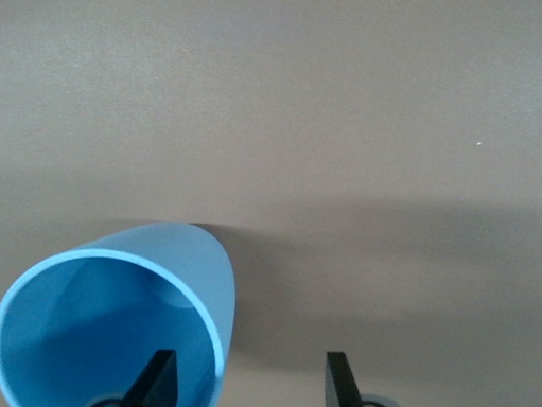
what depth is the spot at pixel (15, 402) at
Measure in m. -> 0.139
Let me know the depth of the spot at pixel (435, 321). Measure in m. -> 0.239
Can you estimate how far the spot at pixel (528, 177) is from the spot at pixel (182, 25) in m? -> 0.205
Say how far the spot at pixel (388, 237) is from the spot at pixel (435, 321). Measure in m. -> 0.060
What's the z-distance of the spot at pixel (528, 177) from the camera in m? -> 0.224
Compute the depth of the spot at pixel (388, 237) in camera coordinates. Measure in m. -> 0.232
i need the depth for the spot at pixel (182, 25)
Measure in m. -> 0.220
Would the spot at pixel (470, 384) be more than 0.1 m from the camera in this shot? True or false? -> true
